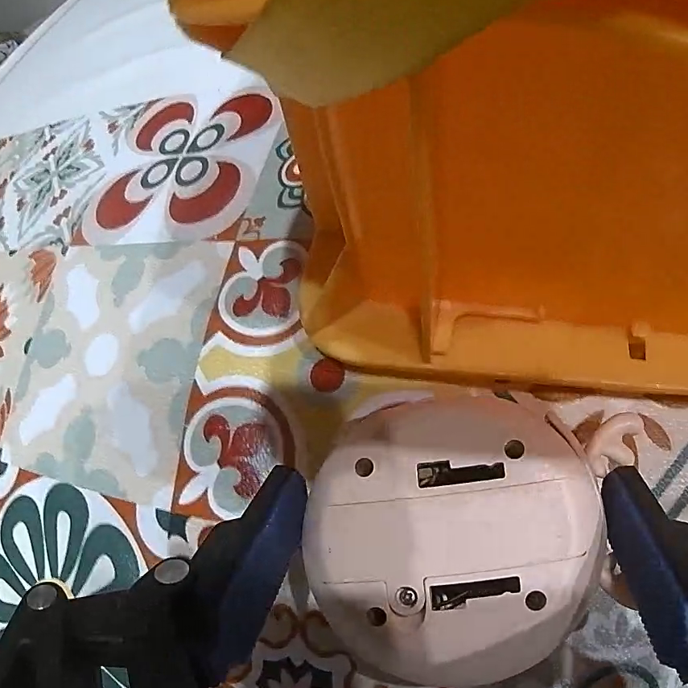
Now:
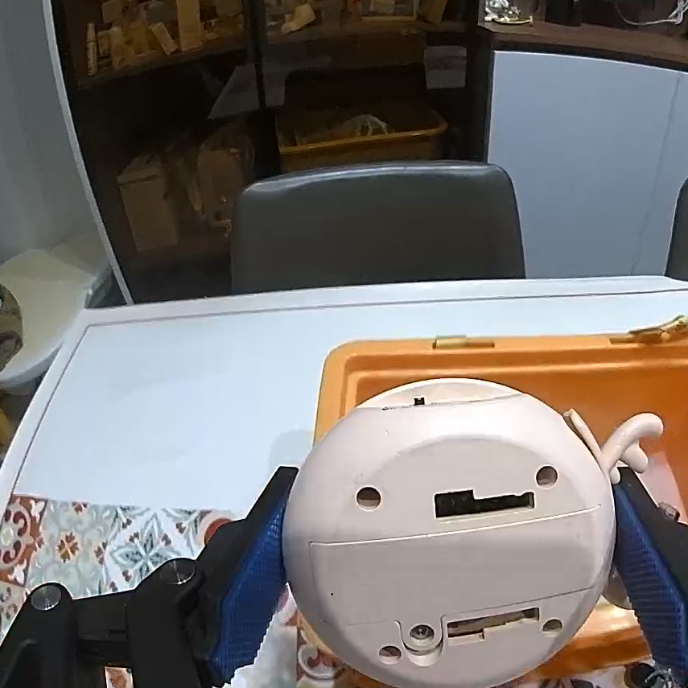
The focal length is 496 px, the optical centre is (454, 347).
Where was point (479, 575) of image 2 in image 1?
moved
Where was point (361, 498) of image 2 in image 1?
moved
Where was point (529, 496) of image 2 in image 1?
moved
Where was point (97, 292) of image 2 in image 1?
hidden
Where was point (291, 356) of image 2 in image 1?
out of view
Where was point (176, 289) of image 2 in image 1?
hidden
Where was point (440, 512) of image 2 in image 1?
moved
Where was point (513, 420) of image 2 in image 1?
moved
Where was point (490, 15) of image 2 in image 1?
out of view
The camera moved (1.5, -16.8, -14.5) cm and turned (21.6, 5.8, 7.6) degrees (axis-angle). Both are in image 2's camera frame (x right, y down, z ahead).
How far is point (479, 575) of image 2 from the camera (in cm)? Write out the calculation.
Same point in image 1: it moved, so can't triangulate
Depth by eye ≈ 8.8 cm
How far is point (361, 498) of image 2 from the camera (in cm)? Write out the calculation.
Same point in image 1: it moved, so can't triangulate
Depth by eye ≈ 8.8 cm
